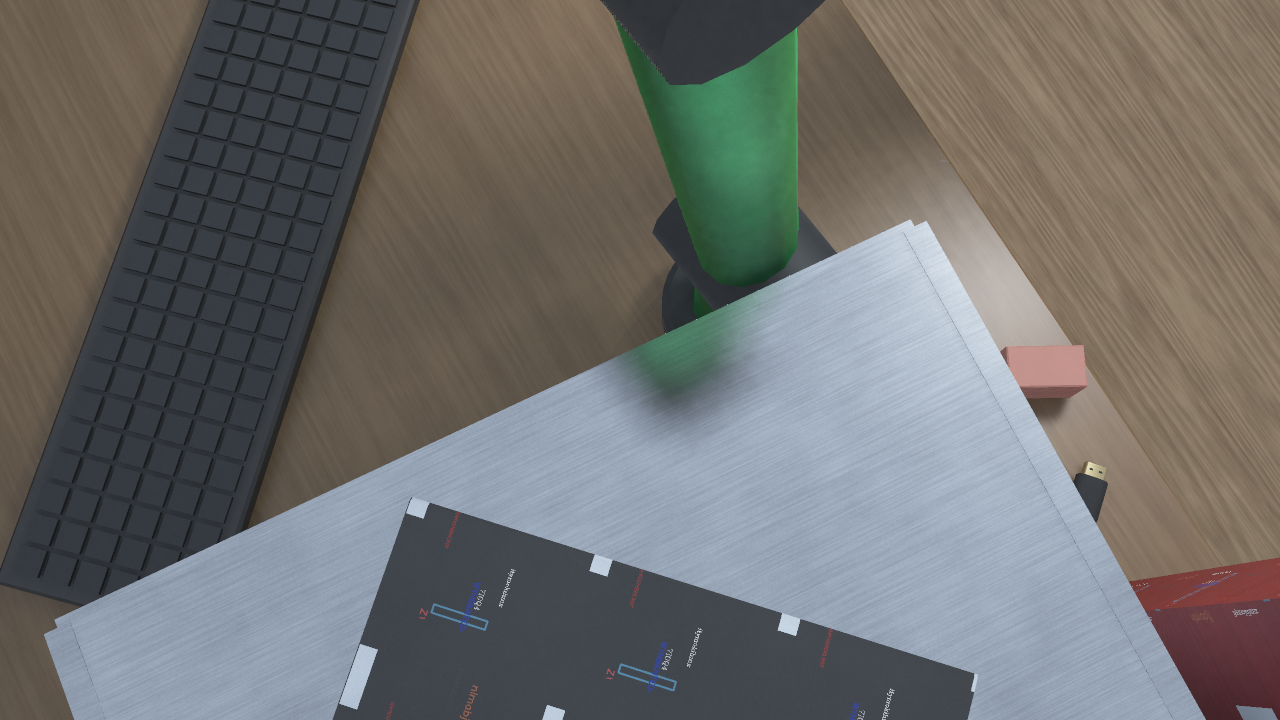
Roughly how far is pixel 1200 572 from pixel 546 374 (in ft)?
1.238

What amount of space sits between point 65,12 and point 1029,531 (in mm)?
699

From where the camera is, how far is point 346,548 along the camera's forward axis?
486 mm

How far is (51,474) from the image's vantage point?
74.8cm

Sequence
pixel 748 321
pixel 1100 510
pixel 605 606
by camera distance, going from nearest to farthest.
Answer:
1. pixel 605 606
2. pixel 748 321
3. pixel 1100 510

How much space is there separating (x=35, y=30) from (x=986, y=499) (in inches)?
27.12

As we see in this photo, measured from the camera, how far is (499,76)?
81.9 cm

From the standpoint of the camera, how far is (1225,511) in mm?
1476

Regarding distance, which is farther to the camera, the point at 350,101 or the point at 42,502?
the point at 350,101

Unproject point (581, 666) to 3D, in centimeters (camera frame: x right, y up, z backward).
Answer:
(-2.1, -11.1, -46.0)

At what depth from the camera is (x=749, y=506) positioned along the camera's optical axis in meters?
0.486

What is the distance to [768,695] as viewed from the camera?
45.7 cm

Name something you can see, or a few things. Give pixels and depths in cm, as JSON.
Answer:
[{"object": "keyboard", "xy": [209, 295], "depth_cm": 77.1}]

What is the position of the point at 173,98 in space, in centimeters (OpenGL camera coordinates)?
(-29.7, 16.6, -80.6)

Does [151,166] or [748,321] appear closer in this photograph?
[748,321]

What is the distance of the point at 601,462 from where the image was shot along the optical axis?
1.611 feet

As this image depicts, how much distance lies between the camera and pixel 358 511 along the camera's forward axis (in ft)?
1.603

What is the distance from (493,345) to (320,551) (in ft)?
1.004
